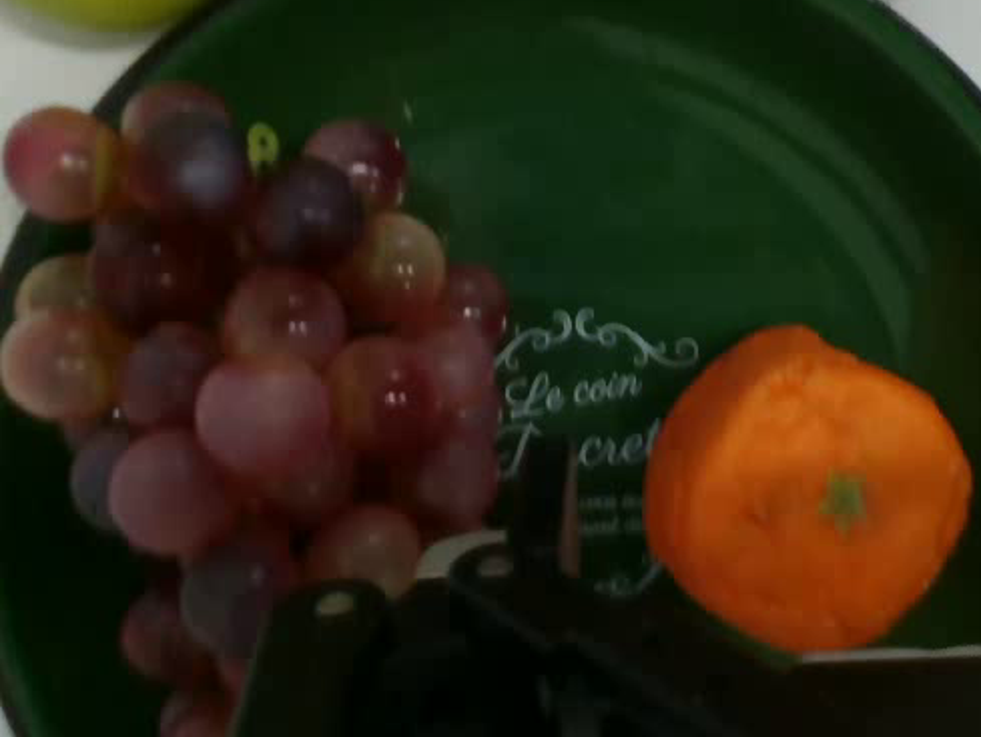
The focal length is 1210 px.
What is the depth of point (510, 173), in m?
0.257
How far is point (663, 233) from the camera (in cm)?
25.7
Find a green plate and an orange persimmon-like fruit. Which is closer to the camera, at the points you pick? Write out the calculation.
Green plate: at (697, 145), depth ≈ 25.5 cm
Orange persimmon-like fruit: at (809, 476), depth ≈ 21.3 cm
Compare the depths: 21.3 < 25.5
Closer: orange persimmon-like fruit
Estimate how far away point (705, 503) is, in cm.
21.3
